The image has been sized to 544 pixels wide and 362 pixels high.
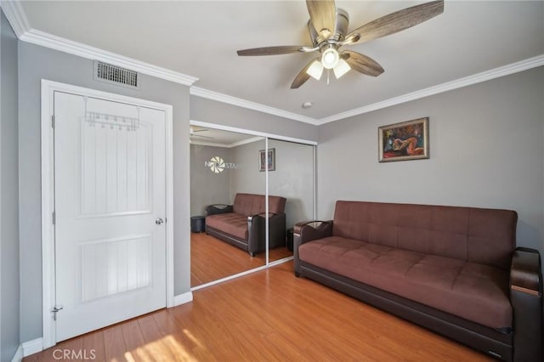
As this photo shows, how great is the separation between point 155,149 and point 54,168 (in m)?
0.77

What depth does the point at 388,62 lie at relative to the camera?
215 centimetres

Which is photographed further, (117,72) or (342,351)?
(117,72)

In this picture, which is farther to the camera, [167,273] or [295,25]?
[167,273]

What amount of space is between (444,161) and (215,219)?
10.3ft

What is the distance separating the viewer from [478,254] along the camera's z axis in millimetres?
2262

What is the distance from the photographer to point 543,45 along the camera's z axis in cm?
190

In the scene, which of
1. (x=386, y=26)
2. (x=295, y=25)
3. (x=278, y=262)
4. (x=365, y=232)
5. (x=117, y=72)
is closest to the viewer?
(x=386, y=26)

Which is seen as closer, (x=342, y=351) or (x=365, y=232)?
(x=342, y=351)

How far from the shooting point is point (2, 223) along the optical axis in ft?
4.55

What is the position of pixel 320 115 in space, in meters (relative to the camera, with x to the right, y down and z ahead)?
(0.82, -1.13, 3.79)

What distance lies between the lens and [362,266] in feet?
7.75

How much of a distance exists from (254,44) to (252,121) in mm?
1433

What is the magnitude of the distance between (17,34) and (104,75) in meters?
0.53

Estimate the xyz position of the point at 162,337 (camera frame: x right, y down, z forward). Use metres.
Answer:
(-0.94, 1.35, 1.90)

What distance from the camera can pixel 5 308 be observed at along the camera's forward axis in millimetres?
1436

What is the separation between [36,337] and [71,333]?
21cm

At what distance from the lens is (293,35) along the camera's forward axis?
174 cm

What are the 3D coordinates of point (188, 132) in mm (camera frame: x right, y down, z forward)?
(-941, -549, 2484)

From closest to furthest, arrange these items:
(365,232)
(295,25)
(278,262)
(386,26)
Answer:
(386,26), (295,25), (365,232), (278,262)

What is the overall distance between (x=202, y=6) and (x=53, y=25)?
1165mm

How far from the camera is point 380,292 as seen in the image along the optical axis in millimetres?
2240

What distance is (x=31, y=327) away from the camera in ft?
5.60
